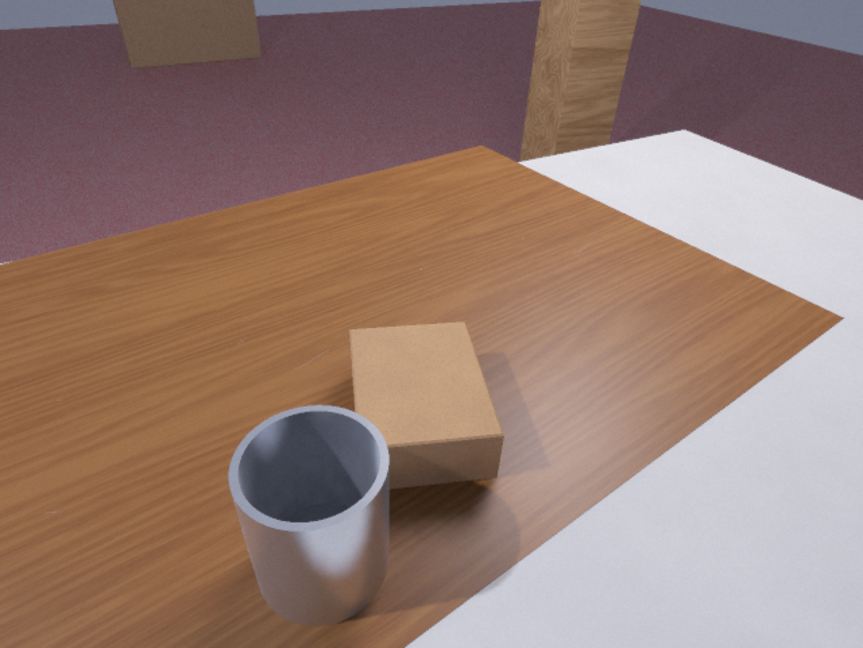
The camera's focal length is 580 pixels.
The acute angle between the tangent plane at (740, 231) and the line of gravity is 90 deg.
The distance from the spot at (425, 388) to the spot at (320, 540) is 95 mm.
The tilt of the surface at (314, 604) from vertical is 1 deg.
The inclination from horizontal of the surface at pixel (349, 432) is 90 deg.
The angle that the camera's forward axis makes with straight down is 53 deg.
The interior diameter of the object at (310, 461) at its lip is 43 mm.
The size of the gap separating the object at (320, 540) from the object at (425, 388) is 8 mm.
